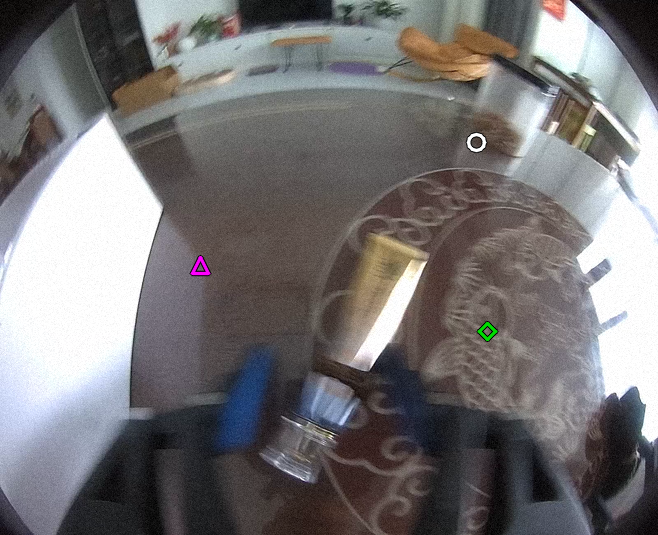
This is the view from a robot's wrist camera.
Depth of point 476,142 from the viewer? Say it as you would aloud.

Two hundred eighteen millimetres.

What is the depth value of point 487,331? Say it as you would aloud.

One hundred twenty-eight millimetres.

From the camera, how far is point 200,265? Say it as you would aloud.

One hundred fifty-two millimetres.

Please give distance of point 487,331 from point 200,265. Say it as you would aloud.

One hundred eighty-six millimetres.

